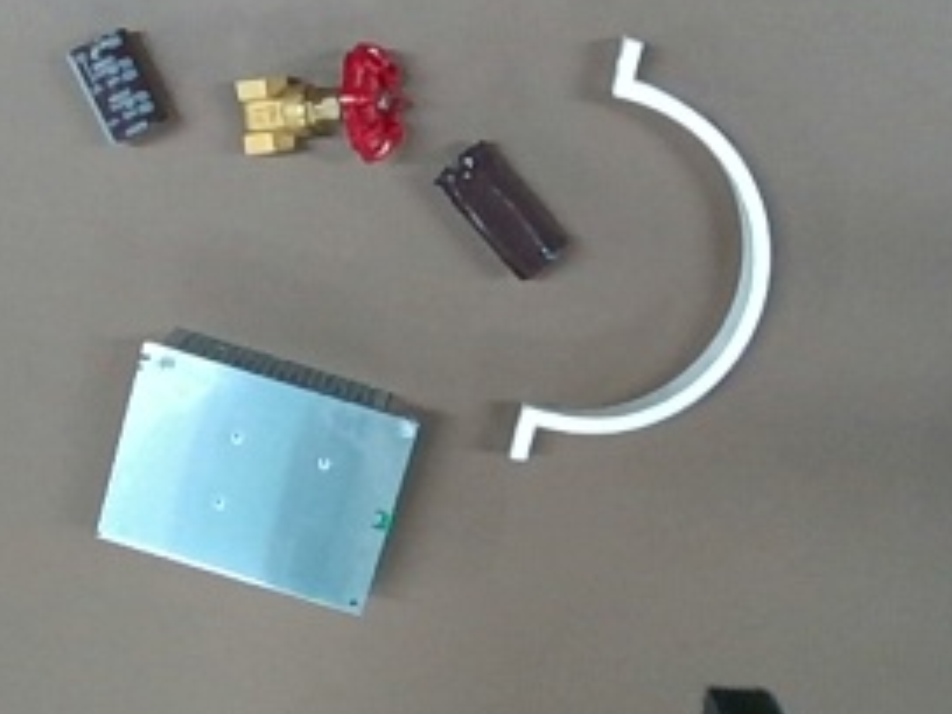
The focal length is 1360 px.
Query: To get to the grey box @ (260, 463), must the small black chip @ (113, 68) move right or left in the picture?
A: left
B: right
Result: B
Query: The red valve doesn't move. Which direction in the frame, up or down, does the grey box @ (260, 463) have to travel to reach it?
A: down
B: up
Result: B
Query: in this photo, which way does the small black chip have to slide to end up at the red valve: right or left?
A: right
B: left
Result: A
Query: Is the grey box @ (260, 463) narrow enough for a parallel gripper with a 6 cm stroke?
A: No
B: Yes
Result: A
